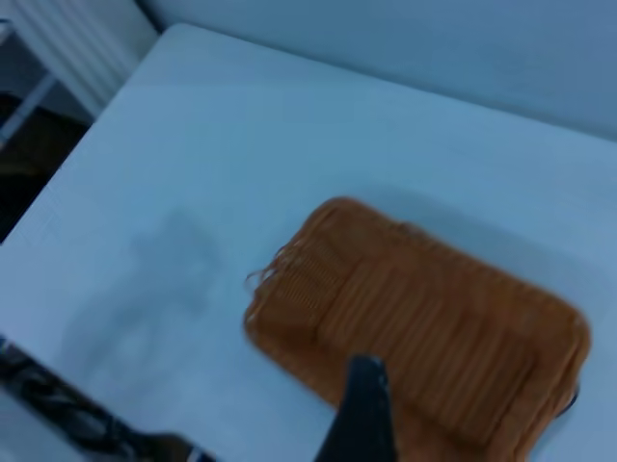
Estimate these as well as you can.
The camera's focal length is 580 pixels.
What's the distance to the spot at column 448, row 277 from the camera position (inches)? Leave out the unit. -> 24.0
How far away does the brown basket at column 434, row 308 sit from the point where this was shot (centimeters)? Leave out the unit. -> 65.5
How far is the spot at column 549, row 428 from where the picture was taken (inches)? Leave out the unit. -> 23.6
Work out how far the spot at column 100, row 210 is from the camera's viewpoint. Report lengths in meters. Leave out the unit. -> 0.912
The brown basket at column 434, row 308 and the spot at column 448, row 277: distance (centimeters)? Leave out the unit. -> 6.0
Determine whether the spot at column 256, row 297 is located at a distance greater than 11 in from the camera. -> Yes.
